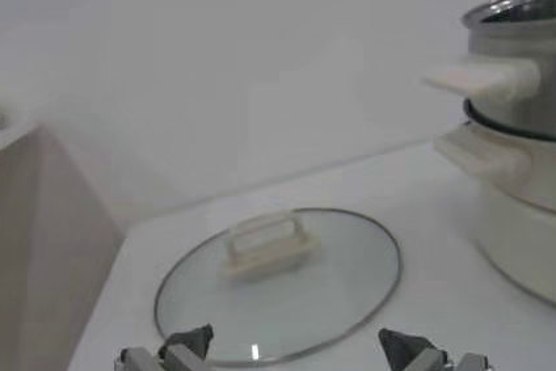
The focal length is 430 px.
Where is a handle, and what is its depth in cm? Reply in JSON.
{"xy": [498, 79], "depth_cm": 27.4}
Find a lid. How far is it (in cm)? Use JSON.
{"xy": [293, 277], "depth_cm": 47.3}
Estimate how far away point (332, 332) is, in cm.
38.7
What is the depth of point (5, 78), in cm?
61.1
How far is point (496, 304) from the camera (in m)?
0.369
